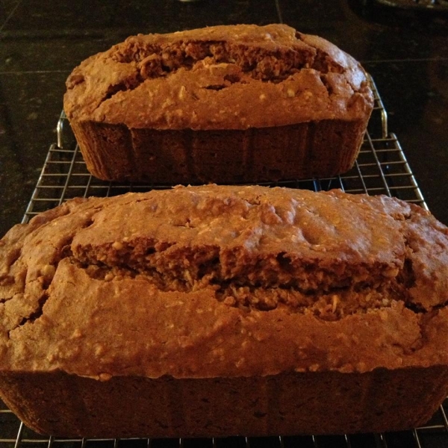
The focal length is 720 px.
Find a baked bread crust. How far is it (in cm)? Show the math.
Location: (219, 107)
Endpoints: (66, 111), (371, 102)
Size in the image = √((371 - 66)² + (111 - 102)²) = 305 px
Actual size ≈ 22.0 cm
Depth = focal length · actual size / size in the image = 720 · 22.0 / 305 = 51.9 cm
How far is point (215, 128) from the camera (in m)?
0.506
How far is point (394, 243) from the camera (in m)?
0.404
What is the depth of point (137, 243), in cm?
39.8
